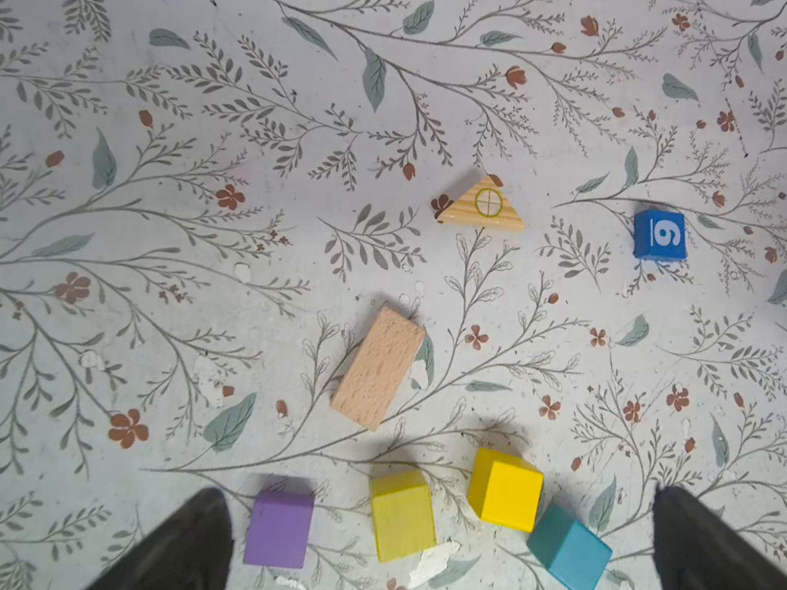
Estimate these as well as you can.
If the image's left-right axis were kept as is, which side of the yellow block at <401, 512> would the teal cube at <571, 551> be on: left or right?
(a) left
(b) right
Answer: b
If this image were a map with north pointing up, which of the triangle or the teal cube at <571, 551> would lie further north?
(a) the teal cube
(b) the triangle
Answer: b
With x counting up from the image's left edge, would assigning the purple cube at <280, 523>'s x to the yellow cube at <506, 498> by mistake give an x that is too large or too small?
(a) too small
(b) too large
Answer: a
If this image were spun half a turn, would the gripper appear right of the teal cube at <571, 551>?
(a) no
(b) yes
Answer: b
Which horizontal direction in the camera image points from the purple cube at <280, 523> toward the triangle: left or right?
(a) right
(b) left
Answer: a
